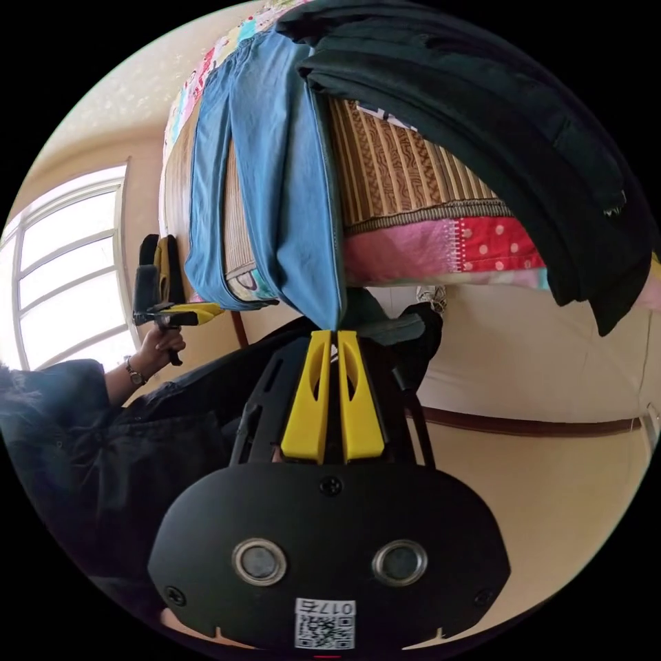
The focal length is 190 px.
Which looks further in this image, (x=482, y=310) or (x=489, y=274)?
(x=482, y=310)

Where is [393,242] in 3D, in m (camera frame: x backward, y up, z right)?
(-0.170, 0.091, 0.061)

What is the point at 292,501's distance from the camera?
0.129ft

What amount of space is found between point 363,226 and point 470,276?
0.388ft

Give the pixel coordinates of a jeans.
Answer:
[289, 200]

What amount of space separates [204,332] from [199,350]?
150 millimetres

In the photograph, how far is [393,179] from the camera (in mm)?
140

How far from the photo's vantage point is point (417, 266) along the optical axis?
17.9 cm

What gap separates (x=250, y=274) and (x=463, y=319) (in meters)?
0.799

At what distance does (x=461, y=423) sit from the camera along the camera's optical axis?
789 mm

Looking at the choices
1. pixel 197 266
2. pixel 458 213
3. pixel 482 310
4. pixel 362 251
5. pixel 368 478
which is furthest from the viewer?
pixel 482 310

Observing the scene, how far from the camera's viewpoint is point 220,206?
0.980 ft

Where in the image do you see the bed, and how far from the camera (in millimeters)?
(421,241), 157 millimeters

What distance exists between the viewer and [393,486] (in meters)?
0.043

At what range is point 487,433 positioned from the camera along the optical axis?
27.16 inches

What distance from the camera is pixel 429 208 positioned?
5.32 inches

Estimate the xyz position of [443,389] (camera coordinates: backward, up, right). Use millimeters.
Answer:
(-852, -267, 563)

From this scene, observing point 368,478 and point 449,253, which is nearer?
point 368,478

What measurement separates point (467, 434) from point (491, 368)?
1.136 ft
